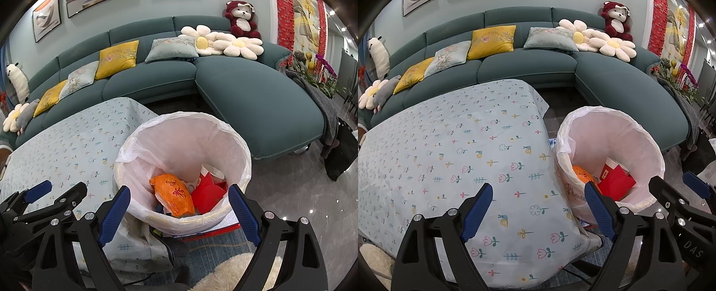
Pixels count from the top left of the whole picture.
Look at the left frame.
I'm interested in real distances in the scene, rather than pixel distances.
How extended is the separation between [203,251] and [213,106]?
68.0 cm

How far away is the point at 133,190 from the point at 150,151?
111 mm

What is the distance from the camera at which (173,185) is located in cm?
34.9

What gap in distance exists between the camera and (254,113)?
0.441 meters

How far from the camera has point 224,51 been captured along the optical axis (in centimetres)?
97.1

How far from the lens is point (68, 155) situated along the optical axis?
0.312 meters

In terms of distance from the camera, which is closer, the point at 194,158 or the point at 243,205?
the point at 243,205

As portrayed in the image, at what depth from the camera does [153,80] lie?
2.763ft

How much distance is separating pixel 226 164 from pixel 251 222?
256mm

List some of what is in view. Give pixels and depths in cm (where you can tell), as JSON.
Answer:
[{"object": "orange bag", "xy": [173, 192], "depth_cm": 32.7}, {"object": "red teddy bear", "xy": [241, 20]}, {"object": "red folded box", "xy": [209, 193], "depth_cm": 29.6}, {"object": "paper cup", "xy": [212, 171]}, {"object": "white bag", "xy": [185, 125], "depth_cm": 33.5}, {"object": "teal corner sofa", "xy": [246, 89], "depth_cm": 52.4}]

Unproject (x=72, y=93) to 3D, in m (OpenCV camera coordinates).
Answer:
(-0.928, -0.496, 0.861)

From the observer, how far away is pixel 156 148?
349mm

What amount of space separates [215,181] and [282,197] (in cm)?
57.8

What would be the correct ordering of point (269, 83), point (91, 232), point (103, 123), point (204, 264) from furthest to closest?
point (269, 83) → point (204, 264) → point (103, 123) → point (91, 232)

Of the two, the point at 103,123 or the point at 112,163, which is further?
the point at 103,123

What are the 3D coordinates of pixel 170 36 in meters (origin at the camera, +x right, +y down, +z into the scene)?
(-0.095, -1.181, 1.077)

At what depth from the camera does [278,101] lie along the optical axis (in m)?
0.459

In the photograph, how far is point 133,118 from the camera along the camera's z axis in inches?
17.51
